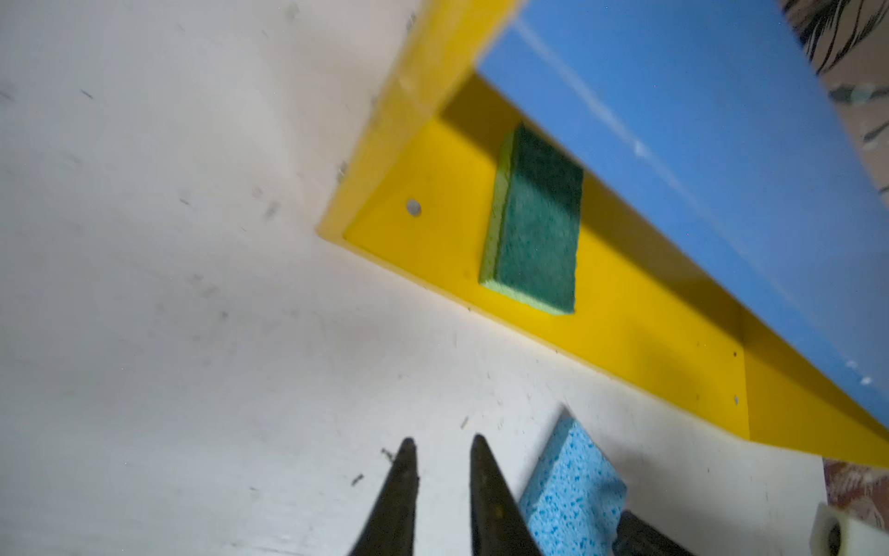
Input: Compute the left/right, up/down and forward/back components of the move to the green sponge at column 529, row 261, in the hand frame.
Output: Move the gripper 0.059 m right, 0.001 m up and 0.123 m forward.
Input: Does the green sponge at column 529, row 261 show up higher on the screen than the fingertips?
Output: Yes.
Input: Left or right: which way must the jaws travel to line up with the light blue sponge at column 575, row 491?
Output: Should be right.
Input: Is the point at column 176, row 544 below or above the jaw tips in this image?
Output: In the image, the point at column 176, row 544 is below the jaw tips.
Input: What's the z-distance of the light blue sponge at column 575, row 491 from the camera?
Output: Somewhere near 0.214 m.
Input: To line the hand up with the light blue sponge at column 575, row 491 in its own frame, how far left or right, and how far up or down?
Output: In the gripper frame, pointing the fingers straight at the light blue sponge at column 575, row 491 calls for a shift of 0.093 m right and 0.134 m down.
